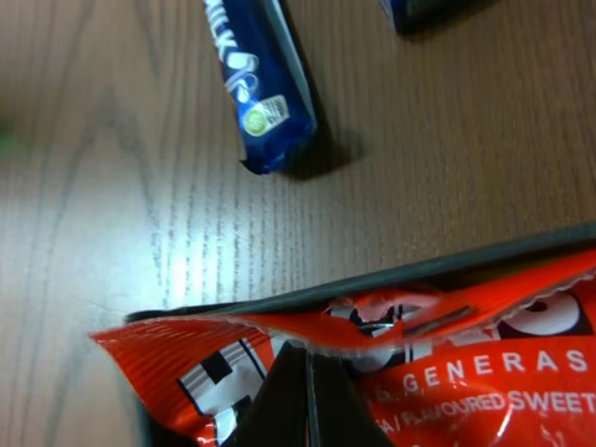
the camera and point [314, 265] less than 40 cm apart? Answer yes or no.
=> Yes.
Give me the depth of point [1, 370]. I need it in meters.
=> 0.215 m.
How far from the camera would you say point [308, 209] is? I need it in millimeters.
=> 167 mm.
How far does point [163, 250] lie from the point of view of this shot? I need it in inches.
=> 7.5 in.
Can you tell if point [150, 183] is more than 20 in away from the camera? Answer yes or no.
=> No.
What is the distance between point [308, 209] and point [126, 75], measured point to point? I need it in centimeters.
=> 12.8 cm.
